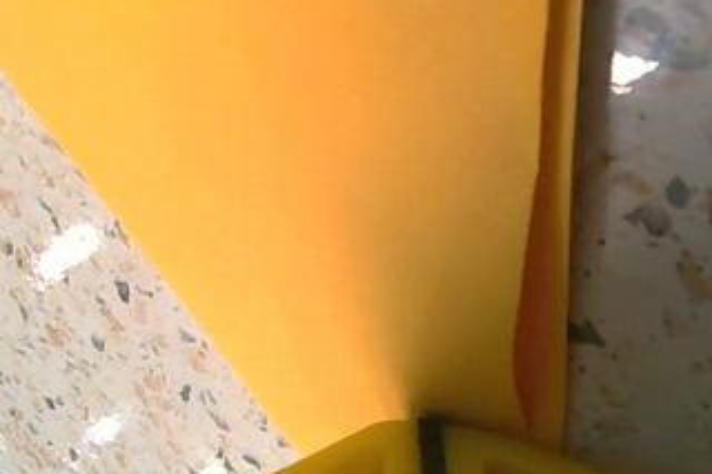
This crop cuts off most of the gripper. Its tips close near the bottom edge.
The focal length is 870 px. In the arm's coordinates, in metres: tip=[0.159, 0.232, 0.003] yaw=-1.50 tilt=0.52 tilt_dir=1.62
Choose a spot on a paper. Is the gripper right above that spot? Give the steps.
Paper: pixel (277, 32)
Spot straight below the gripper: (447, 465)
Gap right in the image ≈ -0.017 m
Gap up in the image ≈ 0.046 m
Image right, in the arm's axes = (cos(yaw), sin(yaw)) = (cos(-1.50), sin(-1.50)) = (0.071, -0.997)
Image up, in the arm's axes = (-sin(yaw), cos(yaw)) = (0.997, 0.071)
Move = gap right * image right + gap up * image up = -0.017 * (0.071, -0.997) + 0.046 * (0.997, 0.071) = (0.045, 0.020) m
Target = tip + move = (0.159, 0.232) + (0.045, 0.020) = (0.204, 0.252) m
Distance to move = sqrt(0.045^2 + 0.020^2) = 0.049 m
Lined up (within 0.02 m)? 0.049 >= 0.02, so no
